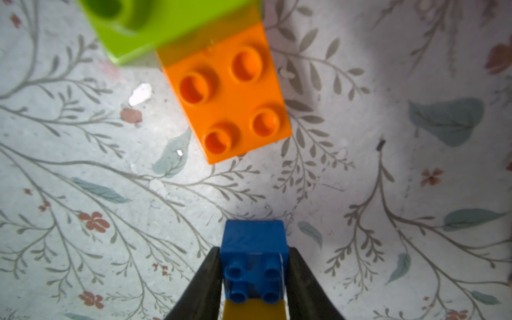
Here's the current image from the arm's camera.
If the blue brick at x=255, y=247 were put where the toy is and the toy where the blue brick at x=255, y=247 is, would the toy be moving toward the camera? Format: JSON Answer: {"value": "no"}
If the toy and the blue brick at x=255, y=247 swapped places, would the toy look smaller to the camera afterward? Format: JSON Answer: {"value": "yes"}
